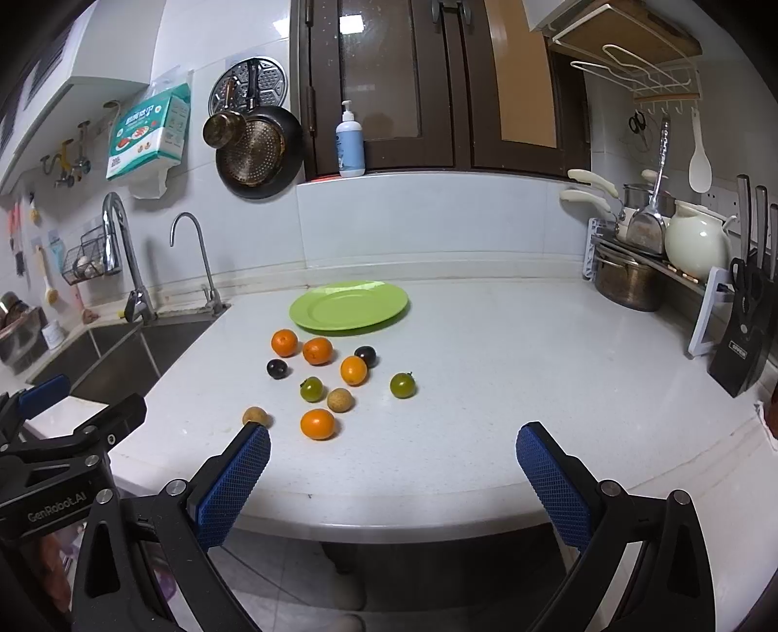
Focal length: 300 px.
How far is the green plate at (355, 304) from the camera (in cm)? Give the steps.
Physical size: about 21.4 cm
Edges: (289, 312), (408, 299)
Apparent size = sqrt((408 - 289)^2 + (312 - 299)^2) = 120 px
Distance from the camera = focal length * physical size / apparent size = 300 * 21.4 / 120 = 53.5 cm
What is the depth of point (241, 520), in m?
0.200
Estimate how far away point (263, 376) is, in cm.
37.5
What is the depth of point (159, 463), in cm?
23.2
